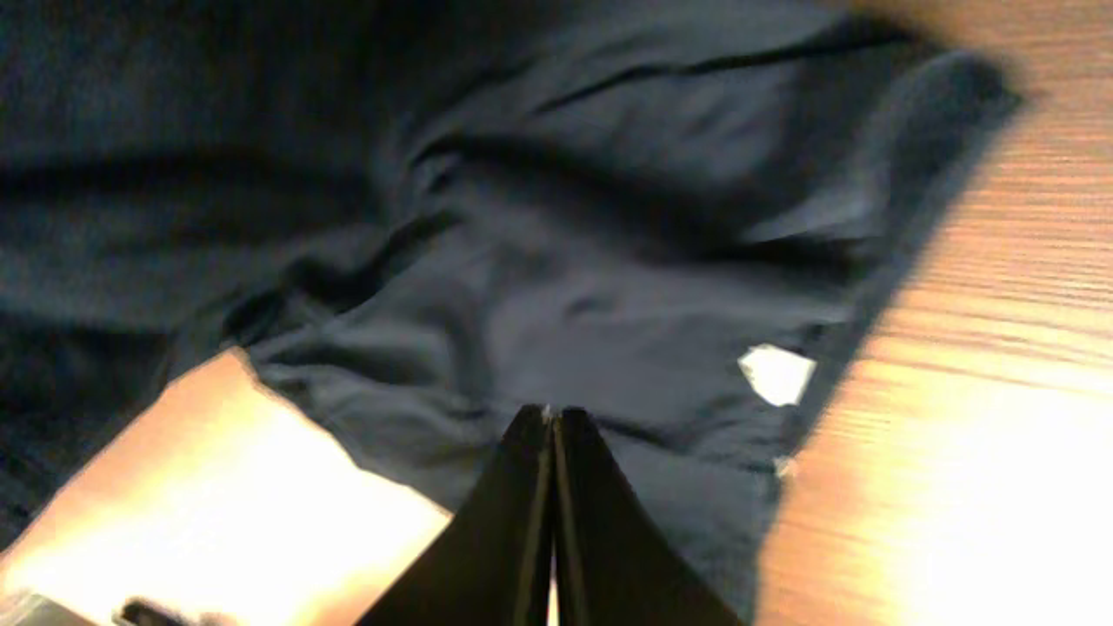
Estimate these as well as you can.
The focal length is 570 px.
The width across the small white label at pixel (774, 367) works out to 2.6 centimetres.
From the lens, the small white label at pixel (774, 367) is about 22.1 centimetres away.
